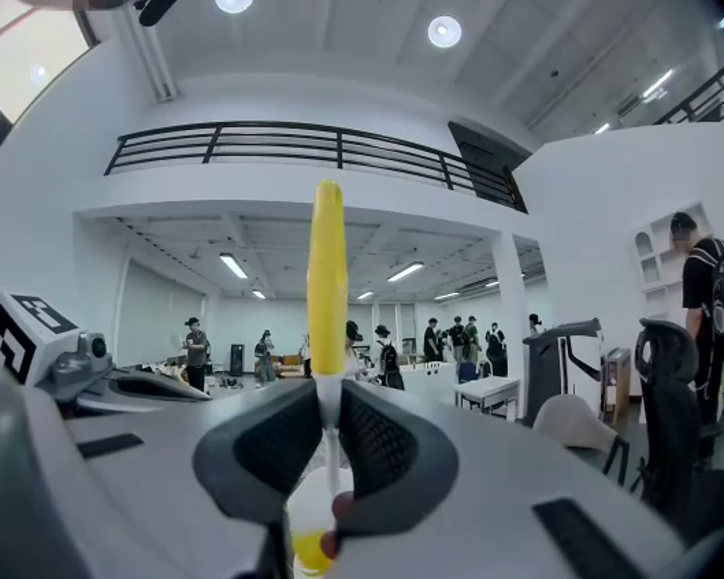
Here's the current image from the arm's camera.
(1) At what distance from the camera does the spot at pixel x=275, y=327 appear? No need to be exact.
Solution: Around 530 centimeters
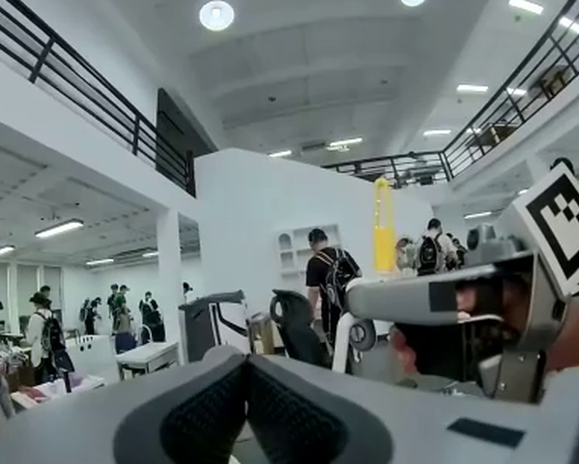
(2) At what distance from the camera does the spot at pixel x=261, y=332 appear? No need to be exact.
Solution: Around 286 centimeters
